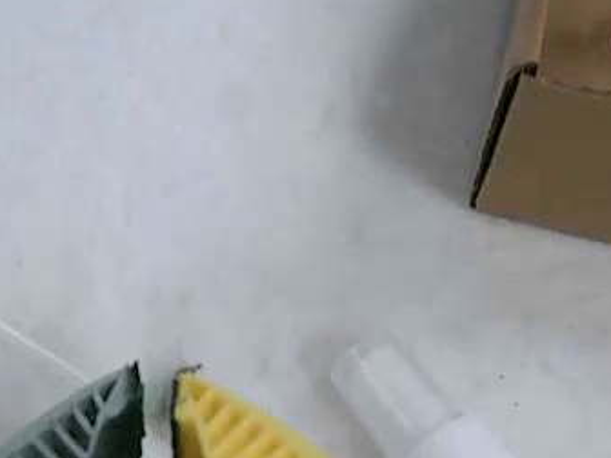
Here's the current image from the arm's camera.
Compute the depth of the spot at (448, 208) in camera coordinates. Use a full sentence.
The spot at (448, 208) appears at a camera distance of 0.226 meters.

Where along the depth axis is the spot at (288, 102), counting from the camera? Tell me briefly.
The spot at (288, 102) is at a depth of 0.243 meters.

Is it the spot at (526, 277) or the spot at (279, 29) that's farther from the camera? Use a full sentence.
Ranking the spot at (526, 277) and the spot at (279, 29) by depth, the farther comes out as the spot at (279, 29).

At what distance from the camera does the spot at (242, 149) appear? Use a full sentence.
The z-distance from the camera to the spot at (242, 149) is 0.233 meters.

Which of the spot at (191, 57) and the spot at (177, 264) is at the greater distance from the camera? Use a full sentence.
Comparing the spot at (177, 264) and the spot at (191, 57), the more distant object is the spot at (191, 57).

